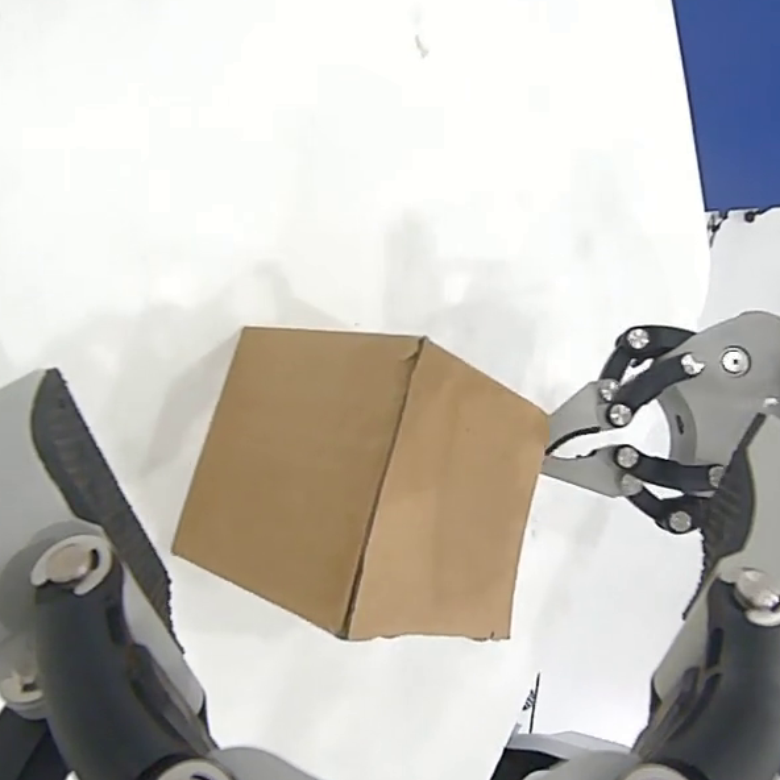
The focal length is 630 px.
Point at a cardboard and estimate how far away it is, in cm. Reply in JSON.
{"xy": [365, 480], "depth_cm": 16.4}
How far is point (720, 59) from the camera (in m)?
0.948
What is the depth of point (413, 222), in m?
0.278
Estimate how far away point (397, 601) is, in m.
0.170
